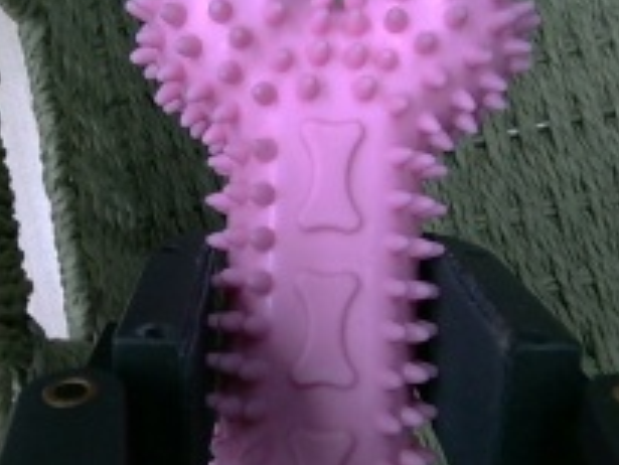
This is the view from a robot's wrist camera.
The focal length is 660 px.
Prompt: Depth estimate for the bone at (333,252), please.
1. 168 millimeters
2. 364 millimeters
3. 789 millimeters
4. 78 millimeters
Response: 4.

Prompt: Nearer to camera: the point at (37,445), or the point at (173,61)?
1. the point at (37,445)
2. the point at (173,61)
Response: 1.

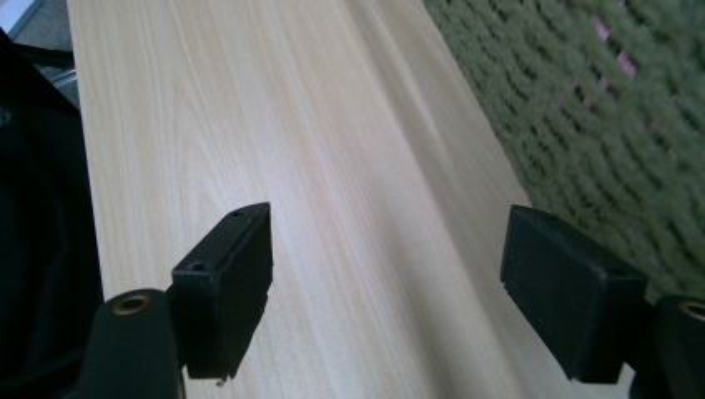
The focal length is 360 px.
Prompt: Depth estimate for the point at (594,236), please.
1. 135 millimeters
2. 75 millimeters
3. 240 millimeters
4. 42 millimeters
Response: 1.

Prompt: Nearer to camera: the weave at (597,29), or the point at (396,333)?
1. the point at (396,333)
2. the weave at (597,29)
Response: 2.

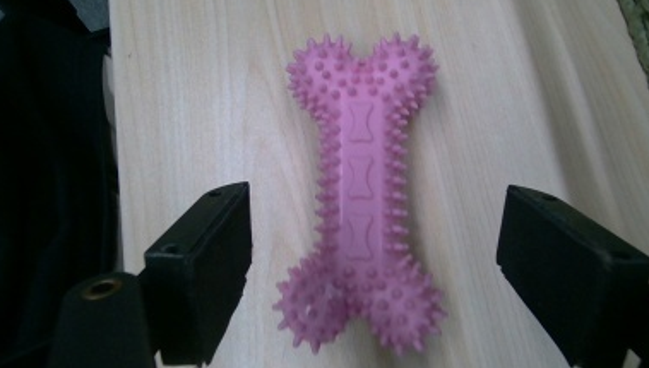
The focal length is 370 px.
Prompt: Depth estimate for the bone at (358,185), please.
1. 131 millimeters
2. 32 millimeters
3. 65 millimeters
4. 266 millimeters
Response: 1.

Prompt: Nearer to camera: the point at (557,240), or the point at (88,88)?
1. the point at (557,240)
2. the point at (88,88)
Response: 1.

